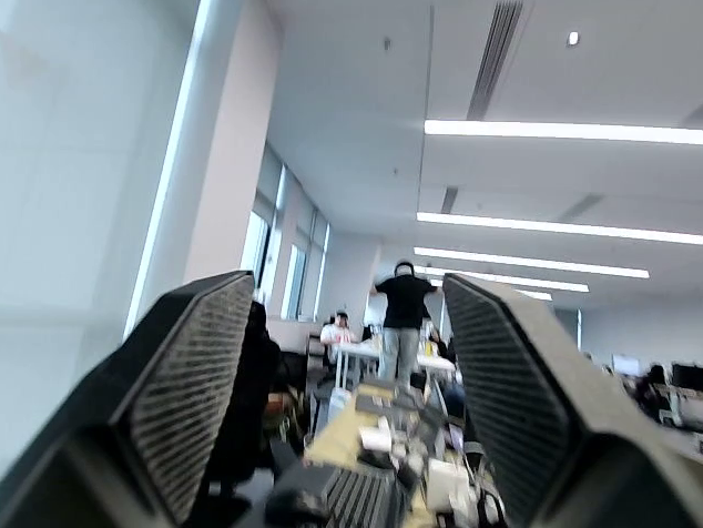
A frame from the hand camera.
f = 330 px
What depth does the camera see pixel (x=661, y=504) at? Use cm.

approx. 4.1 centimetres

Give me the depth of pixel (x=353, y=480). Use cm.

approx. 70.4 centimetres

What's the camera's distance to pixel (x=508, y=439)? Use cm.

approx. 6.7 centimetres

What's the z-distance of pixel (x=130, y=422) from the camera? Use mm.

approx. 49 millimetres

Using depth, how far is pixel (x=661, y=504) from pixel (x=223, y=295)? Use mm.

approx. 82 millimetres

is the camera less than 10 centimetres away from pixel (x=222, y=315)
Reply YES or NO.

YES

